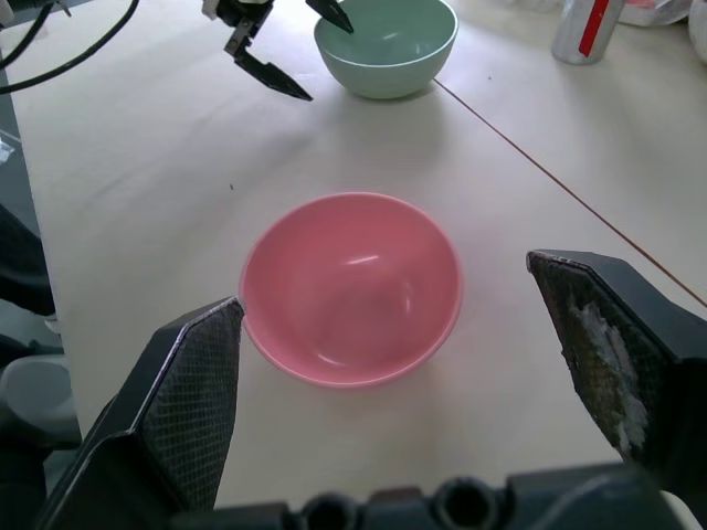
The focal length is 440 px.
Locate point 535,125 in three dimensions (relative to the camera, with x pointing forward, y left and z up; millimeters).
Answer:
(401, -174, 129)

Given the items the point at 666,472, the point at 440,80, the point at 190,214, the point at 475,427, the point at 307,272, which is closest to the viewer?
the point at 666,472

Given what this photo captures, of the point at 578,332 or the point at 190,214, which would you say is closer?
the point at 578,332

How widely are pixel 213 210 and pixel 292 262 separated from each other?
4.31 inches

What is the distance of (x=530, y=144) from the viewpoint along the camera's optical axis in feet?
1.266

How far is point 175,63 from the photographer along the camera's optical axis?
46.6 cm

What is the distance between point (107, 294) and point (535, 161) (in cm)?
36.2

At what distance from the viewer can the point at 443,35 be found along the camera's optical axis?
409 mm

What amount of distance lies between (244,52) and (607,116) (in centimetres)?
34.0

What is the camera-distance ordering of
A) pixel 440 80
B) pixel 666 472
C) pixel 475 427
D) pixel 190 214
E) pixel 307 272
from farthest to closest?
pixel 440 80
pixel 190 214
pixel 307 272
pixel 475 427
pixel 666 472

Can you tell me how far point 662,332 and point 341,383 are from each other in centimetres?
17.8

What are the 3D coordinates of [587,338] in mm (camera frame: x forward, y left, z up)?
(77, -43, -13)

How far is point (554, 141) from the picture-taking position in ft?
1.273

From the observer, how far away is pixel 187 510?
0.065m

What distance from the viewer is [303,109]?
414 mm

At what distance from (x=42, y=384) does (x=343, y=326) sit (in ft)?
1.232

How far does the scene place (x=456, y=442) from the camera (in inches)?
9.47

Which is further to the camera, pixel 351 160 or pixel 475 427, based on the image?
pixel 351 160

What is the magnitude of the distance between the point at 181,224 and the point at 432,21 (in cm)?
30.4

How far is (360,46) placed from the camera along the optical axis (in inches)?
17.32

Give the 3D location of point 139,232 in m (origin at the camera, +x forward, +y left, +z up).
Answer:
(0.352, 0.169, 0.026)

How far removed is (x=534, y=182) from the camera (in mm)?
359

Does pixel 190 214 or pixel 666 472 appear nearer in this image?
pixel 666 472
